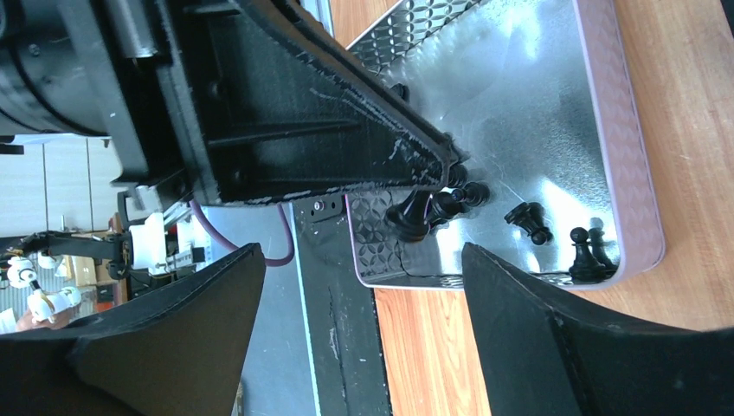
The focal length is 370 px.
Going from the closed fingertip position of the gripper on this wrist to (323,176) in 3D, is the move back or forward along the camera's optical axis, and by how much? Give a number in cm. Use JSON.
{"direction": "back", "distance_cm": 1.8}

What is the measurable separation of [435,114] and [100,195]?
354.2cm

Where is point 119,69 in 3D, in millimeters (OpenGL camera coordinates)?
(-68, 38, -103)

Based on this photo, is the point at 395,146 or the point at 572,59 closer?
the point at 395,146

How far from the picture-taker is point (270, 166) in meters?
0.13

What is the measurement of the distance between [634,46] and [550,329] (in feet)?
0.54

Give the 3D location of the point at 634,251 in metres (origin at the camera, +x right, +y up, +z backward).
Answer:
(0.106, -0.018, -0.144)

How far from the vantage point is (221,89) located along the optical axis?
120 millimetres

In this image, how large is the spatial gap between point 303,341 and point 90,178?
11.148 ft

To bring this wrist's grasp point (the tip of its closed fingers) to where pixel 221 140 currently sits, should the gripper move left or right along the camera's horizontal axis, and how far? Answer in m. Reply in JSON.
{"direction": "left", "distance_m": 0.040}

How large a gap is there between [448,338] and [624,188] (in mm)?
165

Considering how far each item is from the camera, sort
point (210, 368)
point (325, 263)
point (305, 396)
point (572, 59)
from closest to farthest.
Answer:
1. point (210, 368)
2. point (572, 59)
3. point (325, 263)
4. point (305, 396)

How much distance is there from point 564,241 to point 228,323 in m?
0.17

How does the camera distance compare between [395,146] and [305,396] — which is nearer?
[395,146]

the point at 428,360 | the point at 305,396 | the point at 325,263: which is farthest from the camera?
the point at 305,396

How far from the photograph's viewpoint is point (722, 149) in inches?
5.95

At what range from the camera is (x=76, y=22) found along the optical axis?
0.10 meters

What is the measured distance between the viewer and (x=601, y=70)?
15.1cm

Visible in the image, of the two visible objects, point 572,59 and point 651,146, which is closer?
point 651,146

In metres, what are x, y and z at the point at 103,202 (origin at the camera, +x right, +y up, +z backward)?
(-2.141, 0.030, -3.032)

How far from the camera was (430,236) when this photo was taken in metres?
0.27

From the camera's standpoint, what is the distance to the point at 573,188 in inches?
7.65

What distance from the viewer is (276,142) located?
0.13 metres

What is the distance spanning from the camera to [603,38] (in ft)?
0.52

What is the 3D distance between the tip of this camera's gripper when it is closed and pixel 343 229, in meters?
0.21

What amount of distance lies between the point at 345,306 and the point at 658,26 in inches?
12.10

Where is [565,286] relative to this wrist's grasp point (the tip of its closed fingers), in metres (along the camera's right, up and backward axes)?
(0.091, -0.016, -0.006)
